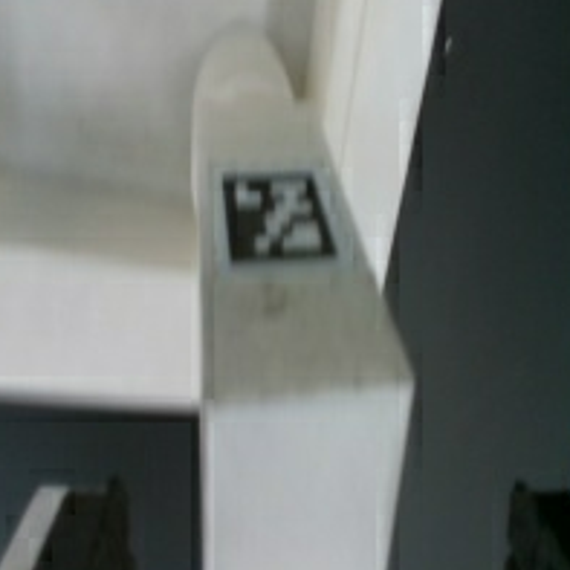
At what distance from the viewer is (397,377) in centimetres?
6.6

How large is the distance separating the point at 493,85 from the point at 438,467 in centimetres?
10.6

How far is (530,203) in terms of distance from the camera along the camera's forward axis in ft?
0.60

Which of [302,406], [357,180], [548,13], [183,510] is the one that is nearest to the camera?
[302,406]

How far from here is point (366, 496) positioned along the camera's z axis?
7.0cm

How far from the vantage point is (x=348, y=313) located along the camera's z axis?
2.87 inches

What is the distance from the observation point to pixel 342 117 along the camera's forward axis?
0.13 meters

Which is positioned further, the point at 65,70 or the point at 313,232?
the point at 65,70

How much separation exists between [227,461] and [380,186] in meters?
0.09

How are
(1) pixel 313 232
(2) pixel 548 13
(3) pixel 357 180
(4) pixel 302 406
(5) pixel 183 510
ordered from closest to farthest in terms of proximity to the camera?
(4) pixel 302 406 < (1) pixel 313 232 < (3) pixel 357 180 < (2) pixel 548 13 < (5) pixel 183 510

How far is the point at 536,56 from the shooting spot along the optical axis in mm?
164

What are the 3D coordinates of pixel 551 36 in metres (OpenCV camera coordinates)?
(0.095, -0.050, 0.162)

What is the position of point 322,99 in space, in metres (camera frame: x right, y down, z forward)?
(0.011, -0.029, 0.128)

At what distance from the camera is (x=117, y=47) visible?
13.7cm

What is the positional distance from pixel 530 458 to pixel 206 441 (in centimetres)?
21.9

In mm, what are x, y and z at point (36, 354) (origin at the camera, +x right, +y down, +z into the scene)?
(-72, 11, 134)

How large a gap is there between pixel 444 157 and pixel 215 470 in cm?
13.4

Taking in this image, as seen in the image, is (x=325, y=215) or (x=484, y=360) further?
(x=484, y=360)

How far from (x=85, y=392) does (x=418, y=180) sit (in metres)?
0.12

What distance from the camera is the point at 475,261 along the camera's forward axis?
0.19 meters

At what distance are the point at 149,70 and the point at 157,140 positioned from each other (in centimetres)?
1.3

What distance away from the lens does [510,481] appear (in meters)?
0.23
